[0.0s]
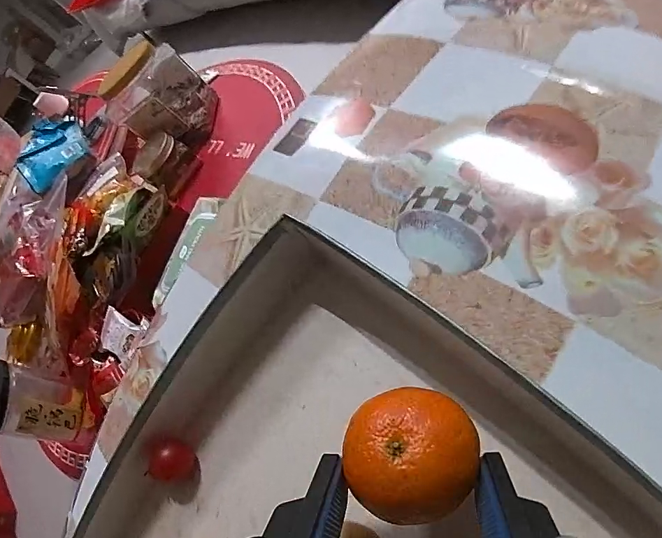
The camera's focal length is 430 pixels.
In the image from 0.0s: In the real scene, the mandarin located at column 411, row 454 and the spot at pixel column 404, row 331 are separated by 7 centimetres, point to point.
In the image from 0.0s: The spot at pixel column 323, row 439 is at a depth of 16 centimetres.
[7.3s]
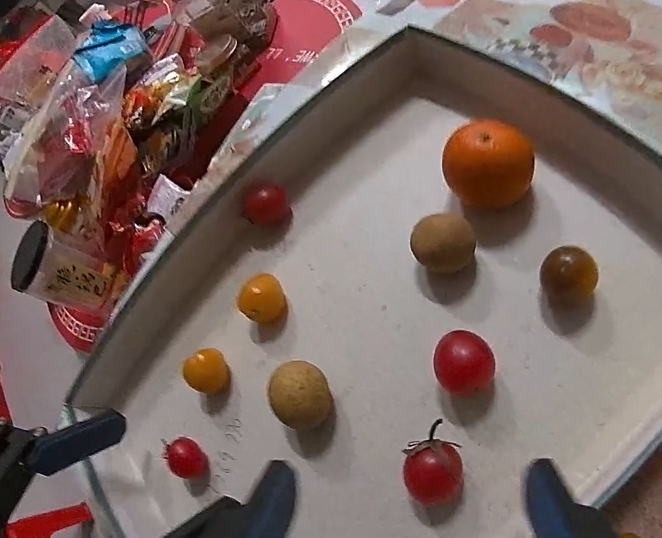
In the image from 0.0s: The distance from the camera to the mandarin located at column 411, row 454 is 10 centimetres.
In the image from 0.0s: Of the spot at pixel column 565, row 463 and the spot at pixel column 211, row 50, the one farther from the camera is the spot at pixel column 211, row 50.
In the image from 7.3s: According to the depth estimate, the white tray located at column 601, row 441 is 12 centimetres from the camera.
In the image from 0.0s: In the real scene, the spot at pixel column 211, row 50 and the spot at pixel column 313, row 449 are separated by 193 centimetres, point to point.
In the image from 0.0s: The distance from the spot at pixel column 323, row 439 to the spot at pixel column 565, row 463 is 9 centimetres.
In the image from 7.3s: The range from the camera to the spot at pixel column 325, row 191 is 22 centimetres.
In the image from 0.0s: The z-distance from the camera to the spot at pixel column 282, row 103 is 60 centimetres.
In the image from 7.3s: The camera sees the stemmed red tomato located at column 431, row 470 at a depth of 13 centimetres.
